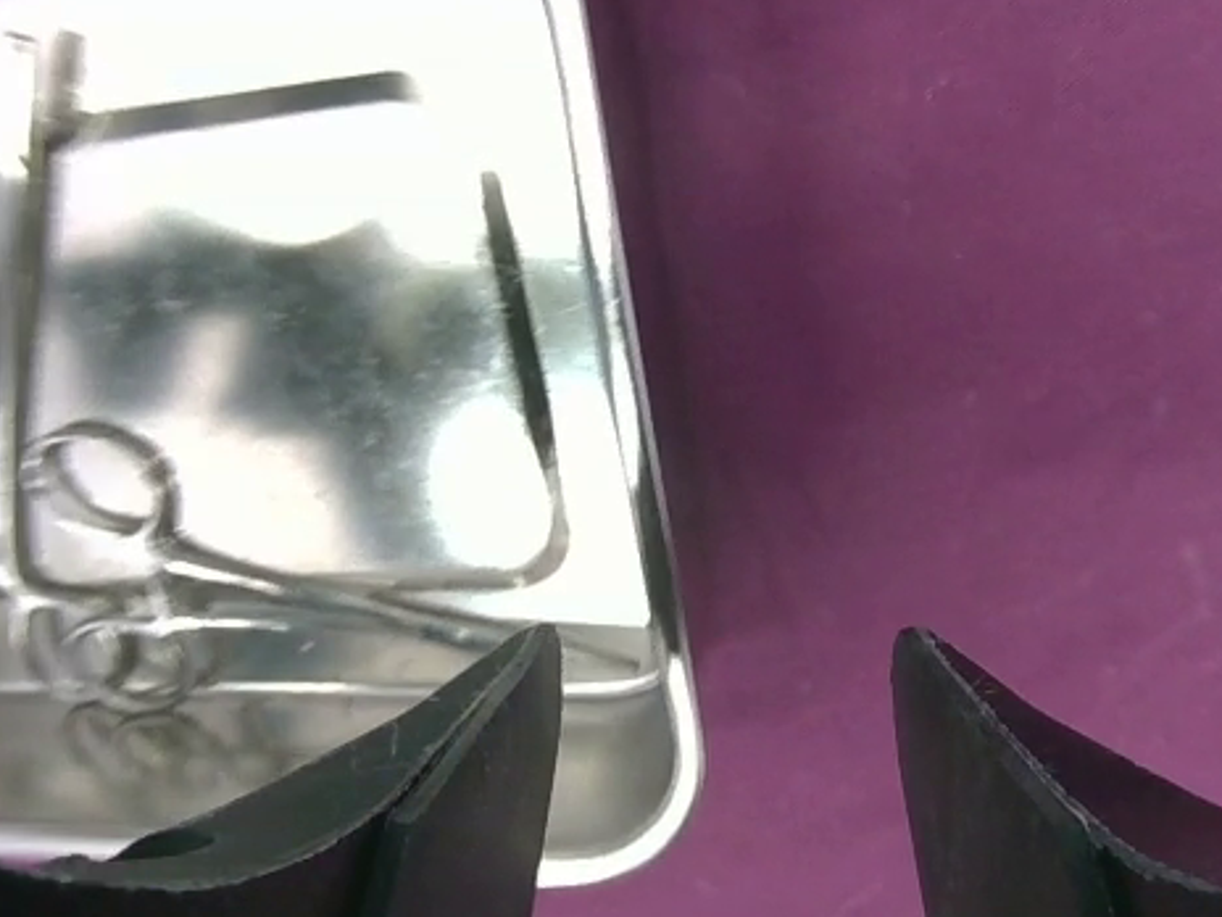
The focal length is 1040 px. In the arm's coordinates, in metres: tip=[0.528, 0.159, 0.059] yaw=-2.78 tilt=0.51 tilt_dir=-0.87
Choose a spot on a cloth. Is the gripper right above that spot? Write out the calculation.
Cloth: pixel (1139, 275)
Where the gripper would land: (771, 535)
Offset right in the picture ≈ 0.057 m
Offset up in the picture ≈ 0.049 m
Picture right, in the arm's axes = (cos(yaw), sin(yaw)) = (cos(-2.78), sin(-2.78)) = (-0.935, -0.354)
Picture up, in the arm's axes = (-sin(yaw), cos(yaw)) = (0.354, -0.935)
Move = offset right × picture right + offset up × picture up = 0.057 × (-0.935, -0.354) + 0.049 × (0.354, -0.935) = (-0.036, -0.066) m
Target = tip + move = (0.528, 0.159) + (-0.036, -0.066) = (0.492, 0.093) m
Distance to move = √((-0.036)² + (-0.066)²) = 0.075 m
Lined up (within 0.02 m)? 0.075 ≥ 0.02, so no
